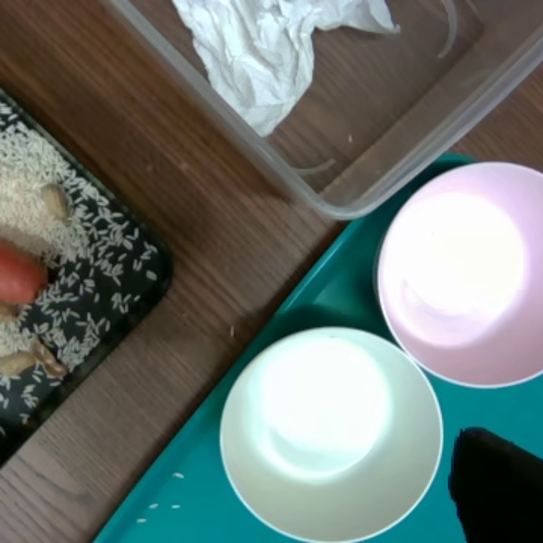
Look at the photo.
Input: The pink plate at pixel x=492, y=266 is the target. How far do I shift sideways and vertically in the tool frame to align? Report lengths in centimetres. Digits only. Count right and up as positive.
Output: (16.4, -5.3)
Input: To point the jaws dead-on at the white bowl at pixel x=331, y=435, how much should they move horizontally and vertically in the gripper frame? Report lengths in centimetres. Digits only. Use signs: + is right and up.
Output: (6.8, -14.9)
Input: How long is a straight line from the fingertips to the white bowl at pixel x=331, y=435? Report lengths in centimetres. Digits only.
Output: 22.5
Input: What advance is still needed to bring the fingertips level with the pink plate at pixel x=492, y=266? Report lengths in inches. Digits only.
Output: 7.7
